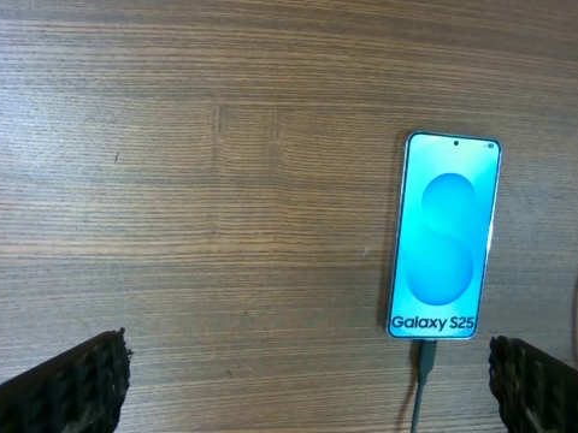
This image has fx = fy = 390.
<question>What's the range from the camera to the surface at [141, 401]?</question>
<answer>266 millimeters</answer>
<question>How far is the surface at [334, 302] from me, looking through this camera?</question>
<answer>271 millimeters</answer>
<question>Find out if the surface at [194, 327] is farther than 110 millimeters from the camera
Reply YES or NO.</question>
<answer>YES</answer>
